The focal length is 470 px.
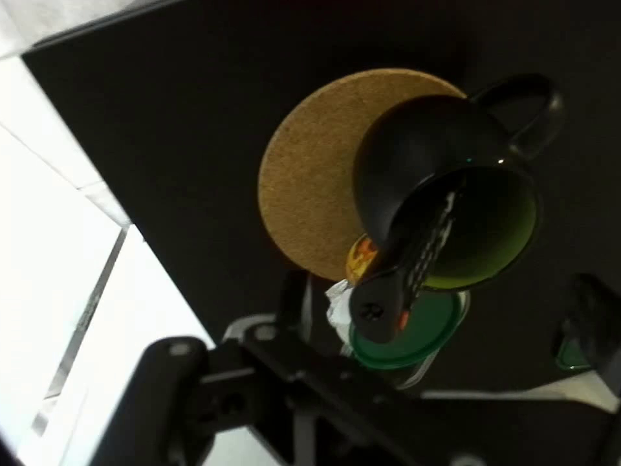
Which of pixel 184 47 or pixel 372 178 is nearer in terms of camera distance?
pixel 372 178

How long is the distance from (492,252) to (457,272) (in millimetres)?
24

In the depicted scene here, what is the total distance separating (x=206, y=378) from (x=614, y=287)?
0.478 meters

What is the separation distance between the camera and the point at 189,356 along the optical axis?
106 mm

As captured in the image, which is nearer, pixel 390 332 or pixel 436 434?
pixel 436 434

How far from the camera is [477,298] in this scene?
1.464 ft

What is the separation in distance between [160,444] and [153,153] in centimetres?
28.3

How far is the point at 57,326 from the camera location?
0.931 m

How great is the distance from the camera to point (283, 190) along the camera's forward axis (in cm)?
34.9

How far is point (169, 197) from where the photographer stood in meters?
0.357

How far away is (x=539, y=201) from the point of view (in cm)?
24.6

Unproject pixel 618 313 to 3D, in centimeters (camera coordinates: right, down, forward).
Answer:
(8.5, 2.2, 12.5)

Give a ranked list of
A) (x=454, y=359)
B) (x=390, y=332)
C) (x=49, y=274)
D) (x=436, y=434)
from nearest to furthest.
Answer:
1. (x=436, y=434)
2. (x=390, y=332)
3. (x=454, y=359)
4. (x=49, y=274)

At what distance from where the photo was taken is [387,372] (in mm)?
431

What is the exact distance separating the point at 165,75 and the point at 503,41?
0.221 metres

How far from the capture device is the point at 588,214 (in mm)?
398

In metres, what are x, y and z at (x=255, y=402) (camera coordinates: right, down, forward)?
(-0.014, 0.042, 0.118)
